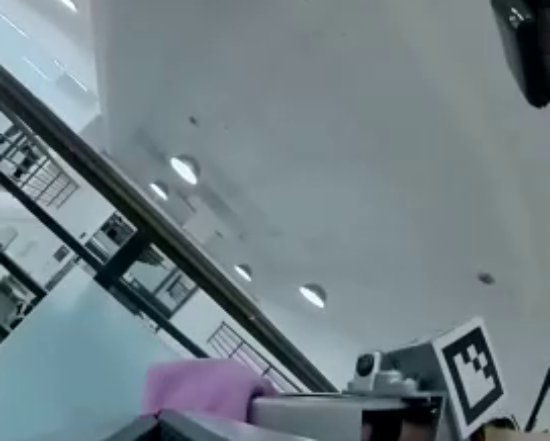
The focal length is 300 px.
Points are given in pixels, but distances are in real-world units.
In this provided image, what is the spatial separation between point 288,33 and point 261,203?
2979 mm

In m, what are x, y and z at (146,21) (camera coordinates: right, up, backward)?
(-1.184, 2.158, -2.759)

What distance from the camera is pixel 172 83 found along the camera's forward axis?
395.9 cm

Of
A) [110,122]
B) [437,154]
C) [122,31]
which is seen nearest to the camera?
[122,31]

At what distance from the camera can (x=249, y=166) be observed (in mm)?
4795

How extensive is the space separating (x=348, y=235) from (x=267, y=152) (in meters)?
1.798

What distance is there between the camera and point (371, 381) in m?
0.218

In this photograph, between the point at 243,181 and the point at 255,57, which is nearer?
the point at 255,57

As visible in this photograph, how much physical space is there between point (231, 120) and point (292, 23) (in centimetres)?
165.5

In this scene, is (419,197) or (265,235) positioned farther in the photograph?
(265,235)

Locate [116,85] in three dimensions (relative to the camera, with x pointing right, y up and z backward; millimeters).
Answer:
(-2097, 1990, -3756)

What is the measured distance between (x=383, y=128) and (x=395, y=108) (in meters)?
0.289

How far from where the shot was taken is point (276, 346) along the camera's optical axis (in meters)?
1.095

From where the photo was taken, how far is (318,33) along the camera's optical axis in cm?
277.8

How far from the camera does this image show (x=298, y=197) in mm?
4838

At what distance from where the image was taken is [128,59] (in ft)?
10.777

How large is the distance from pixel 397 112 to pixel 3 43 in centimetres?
614.6

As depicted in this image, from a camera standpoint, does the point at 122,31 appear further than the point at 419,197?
No

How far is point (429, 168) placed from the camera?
135.47 inches

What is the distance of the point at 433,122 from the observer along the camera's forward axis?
9.894 ft

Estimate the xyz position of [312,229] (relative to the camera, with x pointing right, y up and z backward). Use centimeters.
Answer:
(62.7, -14.7, -530.7)

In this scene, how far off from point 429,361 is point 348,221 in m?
4.640

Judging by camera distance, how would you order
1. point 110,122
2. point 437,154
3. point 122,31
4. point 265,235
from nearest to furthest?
point 122,31, point 437,154, point 110,122, point 265,235
